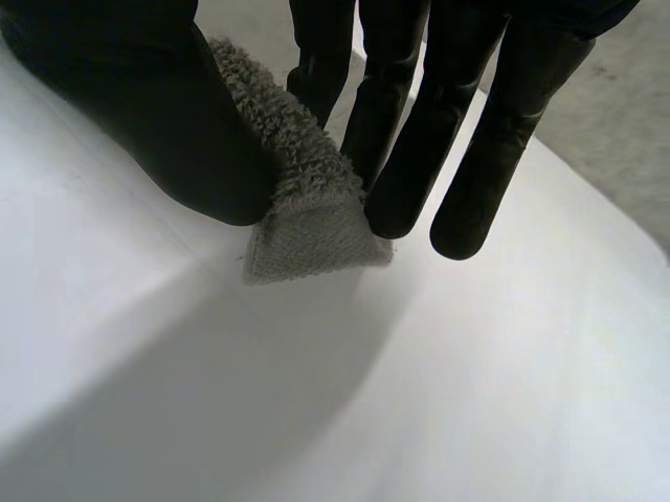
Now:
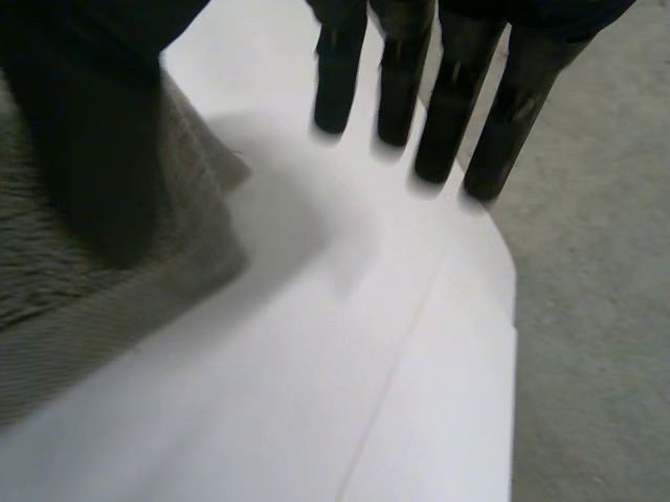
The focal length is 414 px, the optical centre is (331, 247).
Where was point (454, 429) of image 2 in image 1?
[639, 404]
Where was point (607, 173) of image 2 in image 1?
out of view
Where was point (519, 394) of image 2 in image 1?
out of view
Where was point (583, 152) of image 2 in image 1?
out of view
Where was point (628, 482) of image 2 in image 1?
out of view
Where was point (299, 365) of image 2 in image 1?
[504, 360]
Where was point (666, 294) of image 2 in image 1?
out of view
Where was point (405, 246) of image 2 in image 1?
[552, 262]
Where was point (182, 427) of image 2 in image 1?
[453, 399]
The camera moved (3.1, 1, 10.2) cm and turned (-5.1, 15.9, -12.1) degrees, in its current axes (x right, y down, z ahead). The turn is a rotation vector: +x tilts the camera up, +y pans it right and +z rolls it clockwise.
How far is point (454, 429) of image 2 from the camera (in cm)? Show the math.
Same point in image 1: (639, 404)
Lens distortion: small
With the camera's turn undone = (639, 404) rotated by (5.1, -15.9, 12.1) degrees = (454, 386)
Disparity in y = 386 − 429 = -43 px
Pixels from centre = 386 − 247 = 139 px
Depth = (focal length × move down − pixels from centre × move ahead) ÷ disparity = (414 × 1 − 139 × 10.2) ÷ (-43) = (414 − 1417.8) ÷ (-43) = -1003.8 ÷ (-43) = 23.3 cm
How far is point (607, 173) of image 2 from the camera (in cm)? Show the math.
Same point in image 1: out of view, so can't triangulate
Depth by eye ≈ 48.0 cm
